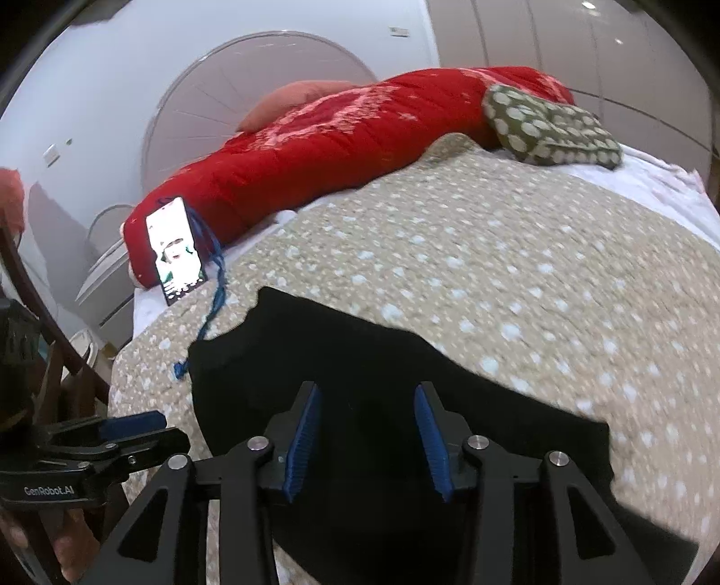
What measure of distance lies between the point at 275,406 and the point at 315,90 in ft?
3.388

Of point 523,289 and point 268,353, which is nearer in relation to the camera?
point 268,353

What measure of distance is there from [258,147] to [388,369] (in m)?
0.624

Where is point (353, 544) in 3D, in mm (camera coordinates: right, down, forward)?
(-3, 113, 87)

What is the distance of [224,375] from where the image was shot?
18.0 cm

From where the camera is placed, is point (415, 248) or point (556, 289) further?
point (415, 248)

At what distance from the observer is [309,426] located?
3.58 inches

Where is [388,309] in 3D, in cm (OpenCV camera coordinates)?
(2.4, 1.4, 22.8)

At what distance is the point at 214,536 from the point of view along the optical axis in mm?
109

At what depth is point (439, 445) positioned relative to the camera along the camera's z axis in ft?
0.241

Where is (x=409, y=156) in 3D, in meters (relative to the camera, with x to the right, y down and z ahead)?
(0.093, -0.261, 0.479)

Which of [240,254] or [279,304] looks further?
[240,254]

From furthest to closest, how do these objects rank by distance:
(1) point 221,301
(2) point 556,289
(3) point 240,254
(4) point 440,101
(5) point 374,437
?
(4) point 440,101 > (3) point 240,254 > (1) point 221,301 > (2) point 556,289 > (5) point 374,437

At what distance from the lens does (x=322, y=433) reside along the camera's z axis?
136 mm

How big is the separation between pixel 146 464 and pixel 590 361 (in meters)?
0.293

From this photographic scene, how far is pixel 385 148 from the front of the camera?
45.5 cm

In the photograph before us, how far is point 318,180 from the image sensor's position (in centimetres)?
43.6

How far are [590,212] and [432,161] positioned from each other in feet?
1.021

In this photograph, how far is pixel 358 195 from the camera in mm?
432

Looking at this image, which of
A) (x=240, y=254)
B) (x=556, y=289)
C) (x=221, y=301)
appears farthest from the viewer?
(x=240, y=254)

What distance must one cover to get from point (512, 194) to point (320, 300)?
31.5cm

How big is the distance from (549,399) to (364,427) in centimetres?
12.0

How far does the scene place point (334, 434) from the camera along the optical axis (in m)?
0.136
